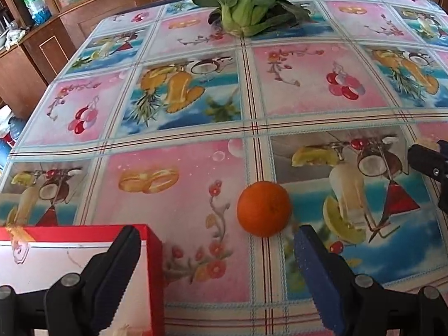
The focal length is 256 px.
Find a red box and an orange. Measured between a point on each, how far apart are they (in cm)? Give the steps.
Red box: pixel (52, 264), depth ≈ 15.8 cm
Orange: pixel (263, 209), depth ≈ 13.9 cm
Offset in the image plane ≈ 16.2 cm
Depth offset = 15.8 - 13.9 = 1.9 cm
Straight-line distance = sqrt(offset in the image plane^2 + depth offset^2) = sqrt(16.2^2 + 1.9^2) = 16.3 cm
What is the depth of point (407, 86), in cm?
21.1
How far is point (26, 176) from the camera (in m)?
0.221
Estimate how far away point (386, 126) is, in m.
0.186
